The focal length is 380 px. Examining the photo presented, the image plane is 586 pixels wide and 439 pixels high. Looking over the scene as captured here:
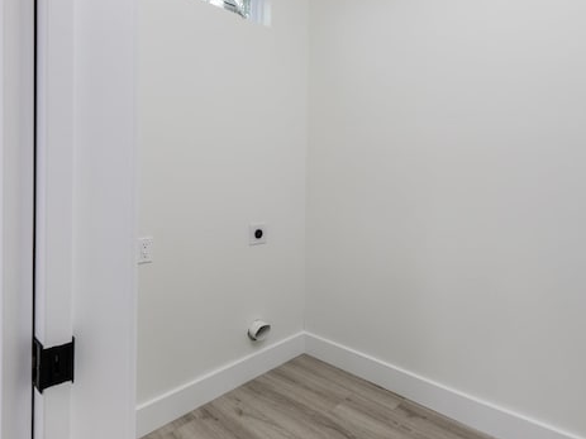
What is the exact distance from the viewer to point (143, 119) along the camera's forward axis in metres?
1.72

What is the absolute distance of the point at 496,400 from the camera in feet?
5.86

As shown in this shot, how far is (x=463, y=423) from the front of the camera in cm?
187

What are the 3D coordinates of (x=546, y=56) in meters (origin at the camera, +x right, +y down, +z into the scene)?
(1.11, -0.71, 1.58)

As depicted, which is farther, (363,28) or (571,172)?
(363,28)

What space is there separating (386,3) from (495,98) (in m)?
0.85

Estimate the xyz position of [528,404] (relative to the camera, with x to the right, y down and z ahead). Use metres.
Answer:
(1.09, 0.85, 1.70)

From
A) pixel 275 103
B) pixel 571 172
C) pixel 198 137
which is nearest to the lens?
pixel 571 172

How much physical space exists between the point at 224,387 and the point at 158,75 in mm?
1665

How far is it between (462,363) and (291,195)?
138cm

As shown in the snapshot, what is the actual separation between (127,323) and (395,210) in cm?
168

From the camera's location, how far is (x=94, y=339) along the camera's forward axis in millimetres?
667

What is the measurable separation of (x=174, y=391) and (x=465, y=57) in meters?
2.20

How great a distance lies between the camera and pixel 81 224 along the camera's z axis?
634 millimetres

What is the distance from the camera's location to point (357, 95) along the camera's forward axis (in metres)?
2.24

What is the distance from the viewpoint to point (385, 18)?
2085mm

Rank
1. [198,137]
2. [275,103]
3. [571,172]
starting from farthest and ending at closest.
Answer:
[275,103], [198,137], [571,172]

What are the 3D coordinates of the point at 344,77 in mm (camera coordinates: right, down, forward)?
(324, -872, 2295)

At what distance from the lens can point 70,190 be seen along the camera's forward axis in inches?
24.3

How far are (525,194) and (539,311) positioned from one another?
537 mm

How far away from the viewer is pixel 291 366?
244 cm

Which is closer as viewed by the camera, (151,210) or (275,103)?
(151,210)

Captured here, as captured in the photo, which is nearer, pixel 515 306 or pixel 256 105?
pixel 515 306
